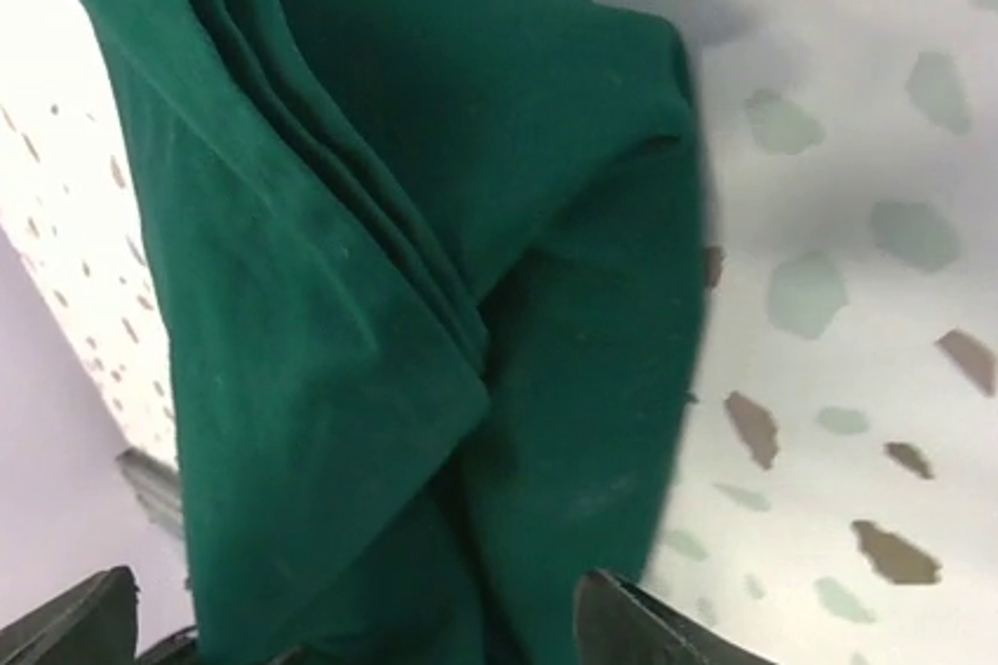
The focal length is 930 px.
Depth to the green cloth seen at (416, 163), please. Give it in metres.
Around 0.164 m
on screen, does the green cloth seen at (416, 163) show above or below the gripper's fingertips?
Above
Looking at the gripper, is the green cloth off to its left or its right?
Right
